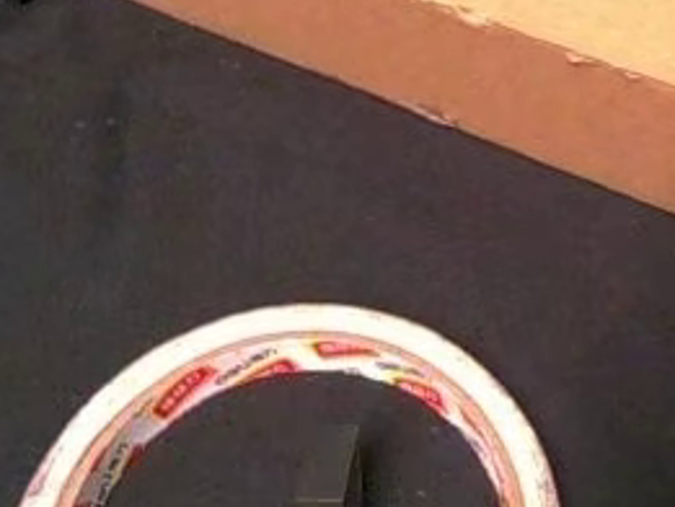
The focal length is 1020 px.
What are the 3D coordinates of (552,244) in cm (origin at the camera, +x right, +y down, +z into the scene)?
(4.7, -0.2, 21.9)

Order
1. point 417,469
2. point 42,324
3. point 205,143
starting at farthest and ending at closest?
point 205,143
point 42,324
point 417,469

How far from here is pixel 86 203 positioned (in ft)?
0.79

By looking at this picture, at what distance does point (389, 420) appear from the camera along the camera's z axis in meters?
0.20

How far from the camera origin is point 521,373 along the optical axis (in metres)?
0.20

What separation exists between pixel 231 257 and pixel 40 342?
0.133ft

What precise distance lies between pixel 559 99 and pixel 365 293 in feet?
0.19

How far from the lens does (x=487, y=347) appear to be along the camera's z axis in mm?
206

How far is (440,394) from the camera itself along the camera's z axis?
19.7cm

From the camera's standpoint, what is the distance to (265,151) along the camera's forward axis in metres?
0.24

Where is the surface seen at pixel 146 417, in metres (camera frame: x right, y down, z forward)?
(-0.034, 0.030, 0.201)

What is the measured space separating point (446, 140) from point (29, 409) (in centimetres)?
10.4

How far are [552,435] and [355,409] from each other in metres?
0.04

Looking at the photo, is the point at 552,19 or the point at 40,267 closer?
the point at 40,267

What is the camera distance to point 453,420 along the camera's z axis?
0.20m

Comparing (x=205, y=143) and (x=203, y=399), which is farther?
(x=205, y=143)

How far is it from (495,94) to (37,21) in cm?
12.8

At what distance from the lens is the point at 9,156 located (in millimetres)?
252

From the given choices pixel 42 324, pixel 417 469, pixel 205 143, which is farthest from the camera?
pixel 205 143

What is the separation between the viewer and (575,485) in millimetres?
187

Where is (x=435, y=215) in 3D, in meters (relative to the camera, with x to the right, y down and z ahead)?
(0.022, -0.008, 0.227)

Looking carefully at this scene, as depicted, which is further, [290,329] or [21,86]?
[21,86]

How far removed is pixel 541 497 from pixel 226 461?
0.195 ft
